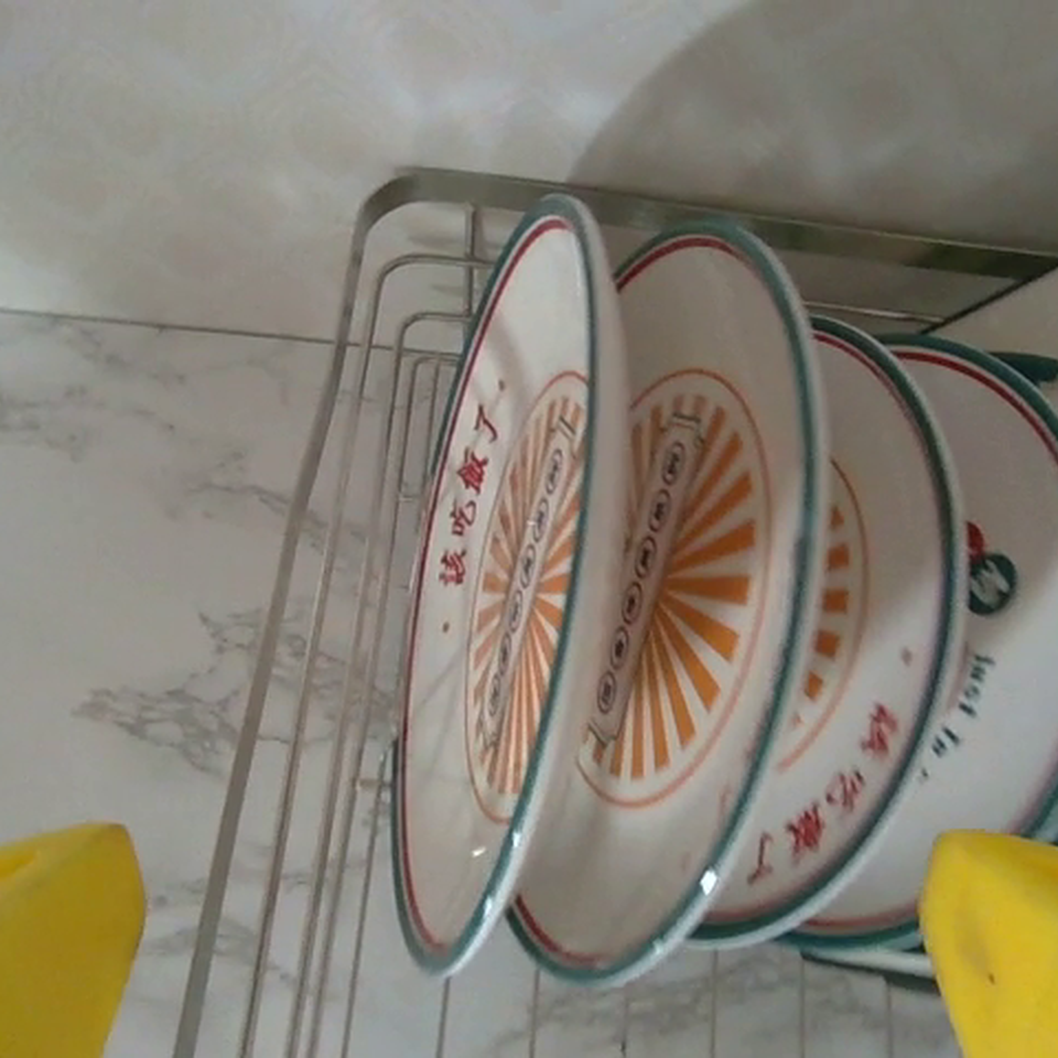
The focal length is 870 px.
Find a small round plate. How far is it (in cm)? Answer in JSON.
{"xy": [887, 649], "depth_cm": 20.3}
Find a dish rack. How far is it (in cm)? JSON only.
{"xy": [298, 970], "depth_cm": 30.2}
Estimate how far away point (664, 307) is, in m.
0.242
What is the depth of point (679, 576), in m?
0.228
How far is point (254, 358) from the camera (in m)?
0.381
